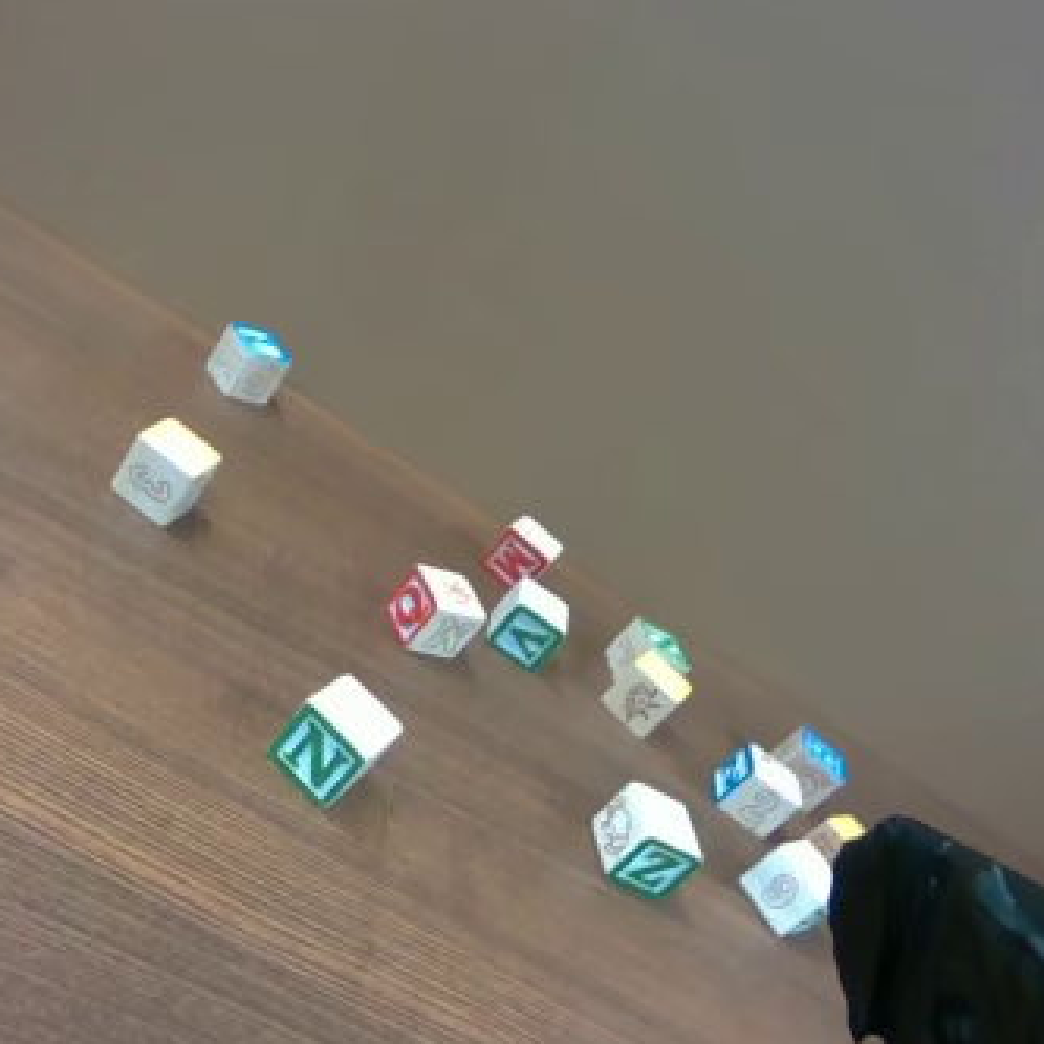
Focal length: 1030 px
If the small white letter cube @ (168, 463) is the target, which direction of camera turn would correct the aim, right or left?
left

Would a gripper moving from the small white letter cube @ (168, 463) to the red-faced cube @ (435, 605) need to go leftward in the frame?
no

